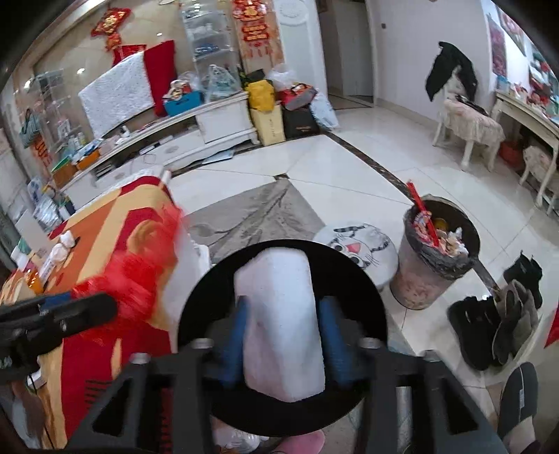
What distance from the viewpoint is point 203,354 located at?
0.071 m

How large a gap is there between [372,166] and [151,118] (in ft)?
6.447

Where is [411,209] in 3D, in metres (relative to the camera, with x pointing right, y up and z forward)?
(0.364, 0.106, 0.518)

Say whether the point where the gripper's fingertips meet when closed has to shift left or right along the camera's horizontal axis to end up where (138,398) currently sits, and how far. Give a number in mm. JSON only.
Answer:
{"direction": "left", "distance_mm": 46}

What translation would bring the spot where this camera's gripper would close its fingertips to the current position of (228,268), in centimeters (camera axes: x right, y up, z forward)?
(-6.2, 1.2, 11.6)

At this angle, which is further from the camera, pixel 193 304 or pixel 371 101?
pixel 371 101

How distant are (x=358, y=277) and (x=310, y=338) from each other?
0.407 feet

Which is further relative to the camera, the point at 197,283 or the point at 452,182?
the point at 452,182

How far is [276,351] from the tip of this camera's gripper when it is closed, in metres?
0.034

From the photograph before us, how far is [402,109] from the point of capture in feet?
6.562

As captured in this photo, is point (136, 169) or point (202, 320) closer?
point (202, 320)

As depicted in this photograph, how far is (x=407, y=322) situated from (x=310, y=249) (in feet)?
1.922

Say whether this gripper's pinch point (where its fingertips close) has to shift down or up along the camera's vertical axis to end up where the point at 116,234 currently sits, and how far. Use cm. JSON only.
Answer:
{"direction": "up", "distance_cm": 5.9}

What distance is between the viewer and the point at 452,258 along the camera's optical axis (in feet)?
1.295

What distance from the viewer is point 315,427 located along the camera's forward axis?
0.123m

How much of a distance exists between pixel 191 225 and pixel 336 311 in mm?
1133

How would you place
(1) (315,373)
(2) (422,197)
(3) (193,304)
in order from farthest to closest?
(2) (422,197), (3) (193,304), (1) (315,373)

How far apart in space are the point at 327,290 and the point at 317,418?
0.494ft

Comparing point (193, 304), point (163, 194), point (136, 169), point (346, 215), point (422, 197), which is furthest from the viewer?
point (136, 169)

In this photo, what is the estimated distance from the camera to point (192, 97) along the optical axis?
125.4 centimetres

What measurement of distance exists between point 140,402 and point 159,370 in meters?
0.018

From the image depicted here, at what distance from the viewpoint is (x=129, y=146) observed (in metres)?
1.401

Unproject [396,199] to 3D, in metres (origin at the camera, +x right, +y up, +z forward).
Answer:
(0.612, 0.252, 1.004)

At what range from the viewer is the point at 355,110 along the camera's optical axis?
2.248 m

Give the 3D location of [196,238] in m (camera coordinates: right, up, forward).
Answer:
(-0.421, 0.048, 1.023)

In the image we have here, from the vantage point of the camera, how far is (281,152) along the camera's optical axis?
5.005 ft

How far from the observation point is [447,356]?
48.3 centimetres
